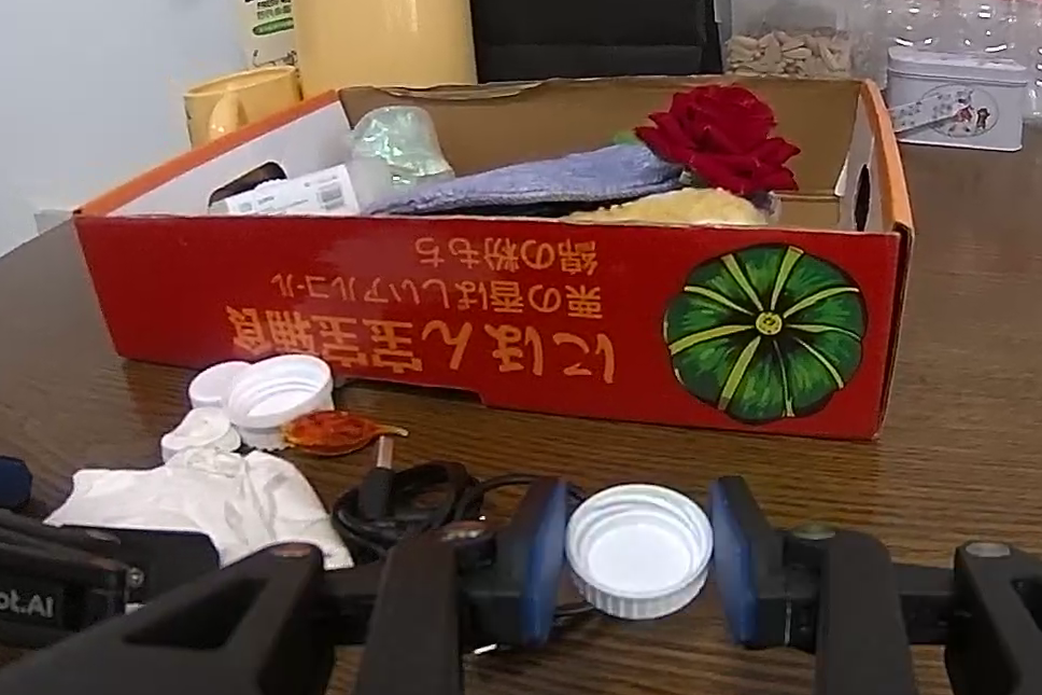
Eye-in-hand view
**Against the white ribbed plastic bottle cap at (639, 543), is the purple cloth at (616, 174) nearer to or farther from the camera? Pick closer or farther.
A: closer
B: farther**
B

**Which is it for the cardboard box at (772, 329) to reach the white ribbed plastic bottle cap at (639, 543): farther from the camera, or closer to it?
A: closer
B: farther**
A

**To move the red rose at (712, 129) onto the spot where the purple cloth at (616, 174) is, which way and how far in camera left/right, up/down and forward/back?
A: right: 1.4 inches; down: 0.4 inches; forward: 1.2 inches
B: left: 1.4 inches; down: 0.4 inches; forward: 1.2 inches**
B

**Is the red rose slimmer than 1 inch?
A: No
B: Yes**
A

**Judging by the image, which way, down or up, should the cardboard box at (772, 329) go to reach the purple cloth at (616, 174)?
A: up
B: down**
A

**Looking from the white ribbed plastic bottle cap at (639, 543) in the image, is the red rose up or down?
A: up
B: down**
A

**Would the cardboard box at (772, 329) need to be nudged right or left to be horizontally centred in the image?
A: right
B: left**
B

